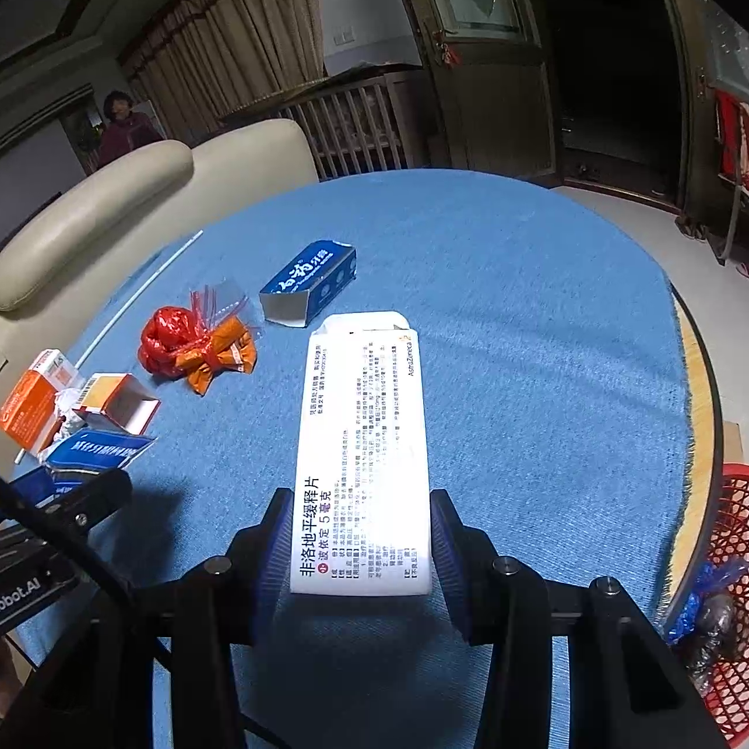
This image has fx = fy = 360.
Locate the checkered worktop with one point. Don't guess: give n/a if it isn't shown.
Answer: n/a
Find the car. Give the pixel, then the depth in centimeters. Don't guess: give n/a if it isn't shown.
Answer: n/a
Point to the long white medicine box. Don't guess: give n/a if it isn't shown.
Answer: (363, 458)
Where in the image do you see a blue-covered worktop, and how far from the camera (in centimeters)? Don't guess: give n/a if it isn't shown.
Answer: (526, 295), 26.9 cm
